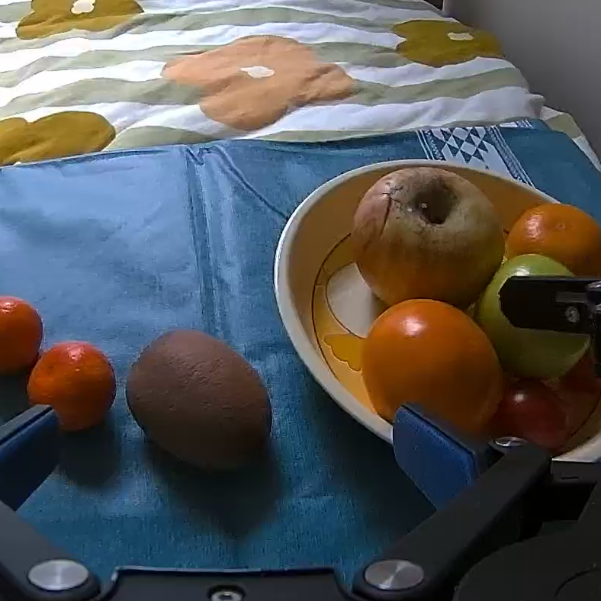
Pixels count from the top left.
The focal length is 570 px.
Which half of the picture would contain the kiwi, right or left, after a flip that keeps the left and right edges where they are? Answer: Left
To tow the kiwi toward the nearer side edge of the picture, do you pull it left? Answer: Yes
